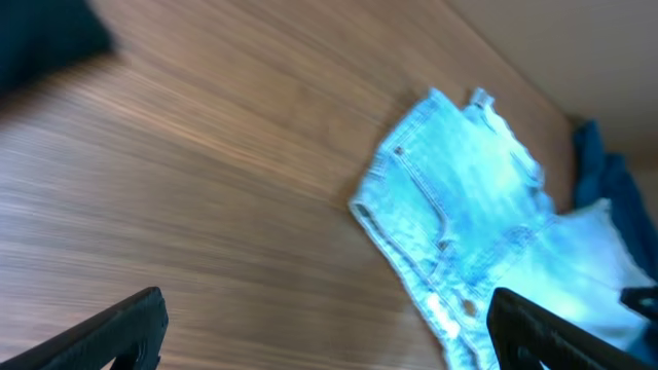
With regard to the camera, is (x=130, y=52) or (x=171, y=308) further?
(x=130, y=52)

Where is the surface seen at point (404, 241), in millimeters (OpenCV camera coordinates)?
(73, 54, 330)

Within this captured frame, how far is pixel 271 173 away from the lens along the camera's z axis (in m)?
0.274

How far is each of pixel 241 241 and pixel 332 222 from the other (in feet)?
0.278

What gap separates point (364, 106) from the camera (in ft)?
1.160

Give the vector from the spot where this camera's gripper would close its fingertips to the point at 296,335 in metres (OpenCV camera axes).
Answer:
(-0.025, 0.080, 0.159)

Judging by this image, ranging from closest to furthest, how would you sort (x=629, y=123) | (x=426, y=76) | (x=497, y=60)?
1. (x=426, y=76)
2. (x=497, y=60)
3. (x=629, y=123)

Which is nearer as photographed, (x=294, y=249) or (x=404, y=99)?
(x=294, y=249)

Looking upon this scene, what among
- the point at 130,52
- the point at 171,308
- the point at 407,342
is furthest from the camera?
the point at 407,342

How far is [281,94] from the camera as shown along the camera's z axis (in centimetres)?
29.7

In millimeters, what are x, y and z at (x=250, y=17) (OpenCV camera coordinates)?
(-71, -150, 296)

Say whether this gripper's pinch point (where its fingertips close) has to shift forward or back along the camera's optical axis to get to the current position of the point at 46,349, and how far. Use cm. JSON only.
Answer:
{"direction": "back", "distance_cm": 3.5}

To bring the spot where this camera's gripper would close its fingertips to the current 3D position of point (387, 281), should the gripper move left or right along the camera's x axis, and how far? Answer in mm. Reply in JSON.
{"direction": "right", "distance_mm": 55}

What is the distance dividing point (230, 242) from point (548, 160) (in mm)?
587

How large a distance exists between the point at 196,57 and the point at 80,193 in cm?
13.0

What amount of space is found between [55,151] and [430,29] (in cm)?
45.0

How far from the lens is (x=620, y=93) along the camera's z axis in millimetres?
608

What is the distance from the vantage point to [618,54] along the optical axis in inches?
20.97

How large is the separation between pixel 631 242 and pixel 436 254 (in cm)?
60.5

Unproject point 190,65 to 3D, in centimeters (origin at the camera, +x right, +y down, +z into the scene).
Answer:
(-10.7, -9.3, 25.5)

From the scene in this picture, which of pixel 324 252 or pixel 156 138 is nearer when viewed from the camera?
pixel 156 138

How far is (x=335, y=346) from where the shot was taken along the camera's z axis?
0.887 ft

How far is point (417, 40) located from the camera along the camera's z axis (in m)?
0.439

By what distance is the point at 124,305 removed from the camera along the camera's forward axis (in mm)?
79

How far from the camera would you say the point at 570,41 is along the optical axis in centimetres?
52.6

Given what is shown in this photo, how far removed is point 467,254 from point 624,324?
0.369 meters

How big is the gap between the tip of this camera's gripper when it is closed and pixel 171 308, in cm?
15.9
